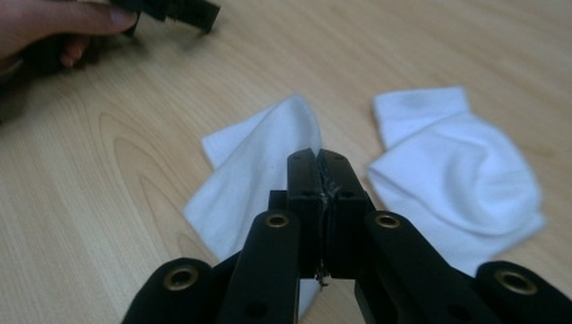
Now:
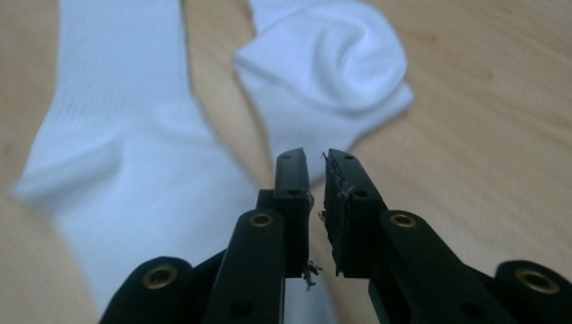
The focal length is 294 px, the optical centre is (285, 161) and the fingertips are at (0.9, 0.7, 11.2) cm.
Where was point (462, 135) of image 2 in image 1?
out of view
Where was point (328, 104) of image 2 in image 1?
[464, 226]
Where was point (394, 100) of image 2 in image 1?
[526, 227]
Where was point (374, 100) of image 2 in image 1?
[509, 227]
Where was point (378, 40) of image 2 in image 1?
[504, 163]
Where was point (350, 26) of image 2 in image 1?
[476, 147]
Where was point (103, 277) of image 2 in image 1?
out of view
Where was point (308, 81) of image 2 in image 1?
[441, 200]
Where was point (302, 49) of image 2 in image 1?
[433, 168]
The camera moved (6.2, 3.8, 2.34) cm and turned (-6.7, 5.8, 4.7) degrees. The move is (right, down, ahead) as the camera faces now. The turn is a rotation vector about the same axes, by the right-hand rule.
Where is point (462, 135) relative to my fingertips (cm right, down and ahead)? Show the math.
Same point in image 1: out of view, so can't triangulate
Estimated depth ≈ 16.4 cm
Right of the camera = (x - centre x) · depth / focal length = (462 - 285) · 16.4 / 294 = 9.9 cm
Down from the camera = (y - centre y) · depth / focal length = (135 - 161) · 16.4 / 294 = -1.5 cm
From the fingertips = (right, down, depth) - fingertips = (9.9, -1.5, 16.4) - (0.9, 0.7, 11.2) = (9.0, -2.2, 5.2) cm
Between the fingers? no
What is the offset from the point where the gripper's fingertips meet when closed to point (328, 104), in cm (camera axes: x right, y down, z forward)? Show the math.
Same point in image 1: (464, 226)
Lens distortion: small
Corrected for the turn = (464, 226) rotated by (6.7, -5.8, -4.7) degrees = (426, 176)
Shift in x = 426 - 328 = 98 px
Pixels from centre = 426 - 285 = 141 px
Depth = (focal length · move right - pixels from centre · move ahead) / shift = (294 · 6.2 - 141 · 2.34) / 98 = (1822.8 - 329.94) / 98 = 1492.86 / 98 = 15.2 cm
Right of the camera = (x - centre x) · depth / focal length = (328 - 285) · 15.2 / 294 = 2.2 cm
Down from the camera = (y - centre y) · depth / focal length = (104 - 161) · 15.2 / 294 = -2.9 cm
From the fingertips = (right, down, depth) - fingertips = (2.2, -2.9, 15.2) - (0.9, 0.7, 11.2) = (1.3, -3.6, 4.0) cm
Between the fingers? no
